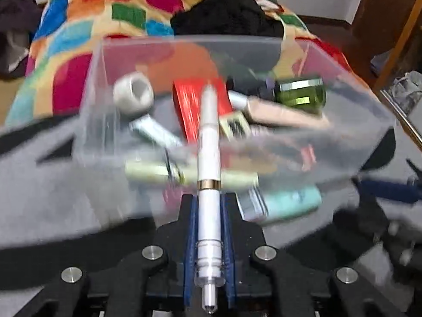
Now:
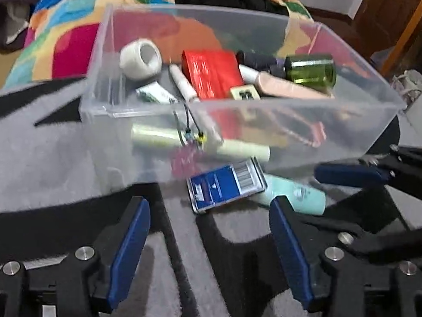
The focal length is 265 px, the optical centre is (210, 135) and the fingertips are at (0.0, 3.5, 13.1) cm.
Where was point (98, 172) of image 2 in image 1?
[96, 208]
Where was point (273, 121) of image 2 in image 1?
[262, 149]
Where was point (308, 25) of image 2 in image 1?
[303, 37]
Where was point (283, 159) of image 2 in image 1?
[273, 184]
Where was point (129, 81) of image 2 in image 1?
[123, 115]
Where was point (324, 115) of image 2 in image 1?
[314, 137]
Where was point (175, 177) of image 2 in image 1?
[168, 209]
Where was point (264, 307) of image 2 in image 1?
out of view
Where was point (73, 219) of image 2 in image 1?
[75, 251]
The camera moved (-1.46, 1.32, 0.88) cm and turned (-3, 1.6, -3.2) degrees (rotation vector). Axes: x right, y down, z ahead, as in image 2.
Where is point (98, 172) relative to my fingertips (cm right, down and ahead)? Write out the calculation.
Match in image 1: (96, 208)
Lens distortion: too large to triangulate
Depth ≈ 15.4 cm
Right of the camera ≈ -7.0 cm
Down from the camera ≈ 2.4 cm
From the fingertips = (right, down, depth) - fingertips = (-7.0, 2.4, 15.4) - (0.0, 3.5, 13.1) = (-7.0, -1.1, 2.3) cm
If I closed now, would that point be between the fingertips? no
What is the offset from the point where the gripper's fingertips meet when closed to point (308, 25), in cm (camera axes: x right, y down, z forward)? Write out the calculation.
Match in image 1: (303, 37)
Lens distortion: too large to triangulate
Depth ≈ 28.9 cm
Right of the camera ≈ 12.0 cm
Down from the camera ≈ -13.4 cm
From the fingertips = (right, down, depth) - fingertips = (12.0, -13.4, 28.9) - (0.0, 3.5, 13.1) = (12.0, -16.9, 15.8) cm
If I closed now, would that point be between the fingertips? no
